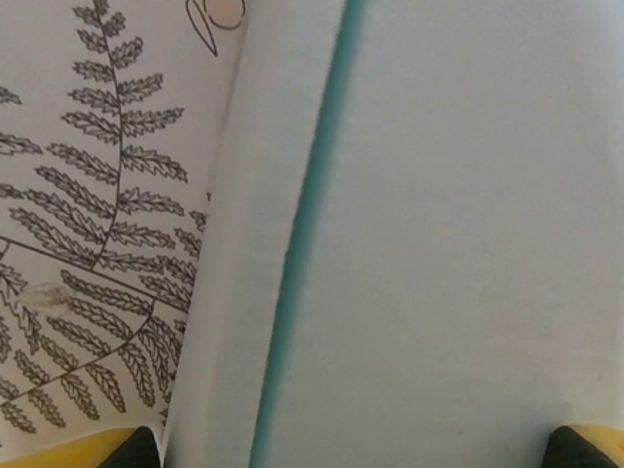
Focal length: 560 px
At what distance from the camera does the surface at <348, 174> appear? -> 74 mm
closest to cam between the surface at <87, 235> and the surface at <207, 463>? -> The surface at <207, 463>
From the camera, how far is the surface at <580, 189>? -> 84 mm
